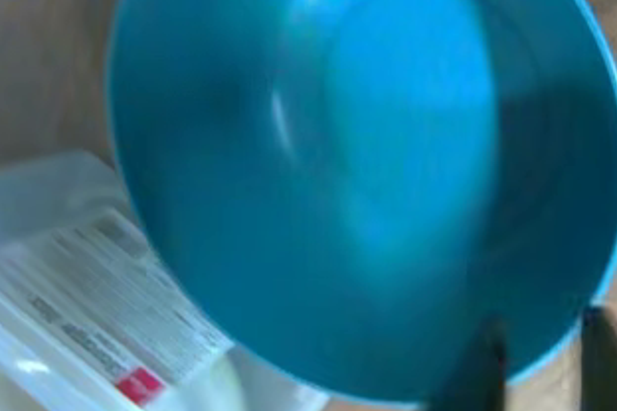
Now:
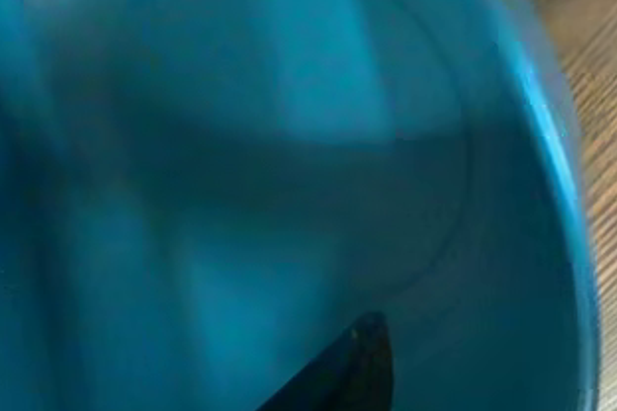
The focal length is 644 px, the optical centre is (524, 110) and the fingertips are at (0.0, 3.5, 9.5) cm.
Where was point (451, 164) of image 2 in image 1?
[535, 122]
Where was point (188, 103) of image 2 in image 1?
[366, 87]
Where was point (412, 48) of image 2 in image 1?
[512, 45]
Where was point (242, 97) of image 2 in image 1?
[402, 82]
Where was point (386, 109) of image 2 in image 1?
[495, 86]
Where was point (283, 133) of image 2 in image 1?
[427, 102]
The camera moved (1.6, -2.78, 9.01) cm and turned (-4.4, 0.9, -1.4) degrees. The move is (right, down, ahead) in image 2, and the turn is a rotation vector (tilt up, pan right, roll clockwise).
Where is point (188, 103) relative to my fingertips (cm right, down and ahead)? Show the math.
In image 1: (366, 87)
Lens distortion: small
Without the rotation = (366, 87) rotated by (4.4, -0.9, 1.4) degrees = (355, 33)
Disparity in x = 355 − 188 = 167 px
Pixels from centre = 355 − 524 = -169 px
Depth = (focal length × move right − pixels from centre × move ahead) ÷ disparity = (644 × 1.6 − (-169) × 9.01) ÷ 167 = (1030.4 − (-1522.69)) ÷ 167 = 2553.09 ÷ 167 = 15.3 cm
Right of the camera = (x − centre x) × depth ÷ focal length = (188 − 524) × 15.3 ÷ 644 = -8.0 cm
Down from the camera = (y − centre y) × depth ÷ focal length = (103 − 110) × 15.3 ÷ 644 = -0.2 cm
From the fingertips = (right, down, depth) − fingertips = (-8.0, -0.2, 15.3) − (0.0, 3.5, 9.5) = (-8.0, -3.7, 5.8) cm
Between the fingers? no
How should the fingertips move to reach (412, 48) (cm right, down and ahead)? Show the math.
In image 1: (512, 45)
Lens distortion: small
Without the rotation = (512, 45) rotated by (4.4, -0.9, 1.4) degrees = (504, -6)
Disparity in x = 504 − 412 = 92 px
Pixels from centre = 504 − 524 = -20 px
Depth = (focal length × move right − pixels from centre × move ahead) ÷ disparity = (644 × 1.6 − (-20) × 9.01) ÷ 92 = (1030.4 − (-180.2)) ÷ 92 = 1210.6 ÷ 92 = 13.2 cm
Right of the camera = (x − centre x) × depth ÷ focal length = (412 − 524) × 13.2 ÷ 644 = -2.3 cm
Down from the camera = (y − centre y) × depth ÷ focal length = (48 − 110) × 13.2 ÷ 644 = -1.3 cm
From the fingertips = (right, down, depth) − fingertips = (-2.3, -1.3, 13.2) − (0.0, 3.5, 9.5) = (-2.3, -4.8, 3.7) cm
Between the fingers? no
